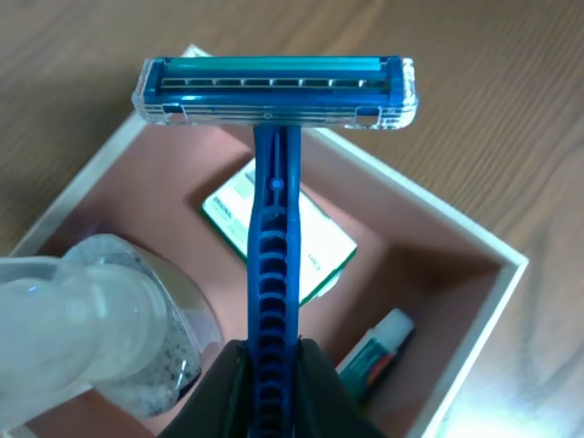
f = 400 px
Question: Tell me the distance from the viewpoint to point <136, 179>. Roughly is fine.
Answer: Approx. 23 cm

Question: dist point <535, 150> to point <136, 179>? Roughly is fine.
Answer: Approx. 28 cm

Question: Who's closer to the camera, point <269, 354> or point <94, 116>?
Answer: Point <269, 354>

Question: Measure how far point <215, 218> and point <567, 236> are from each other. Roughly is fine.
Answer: Approx. 24 cm

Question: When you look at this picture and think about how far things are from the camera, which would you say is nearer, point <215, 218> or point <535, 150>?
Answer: Point <215, 218>

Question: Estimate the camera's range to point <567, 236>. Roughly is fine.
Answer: Approx. 28 cm

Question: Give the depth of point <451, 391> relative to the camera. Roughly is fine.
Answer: Approx. 17 cm

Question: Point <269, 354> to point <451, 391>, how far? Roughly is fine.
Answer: Approx. 12 cm

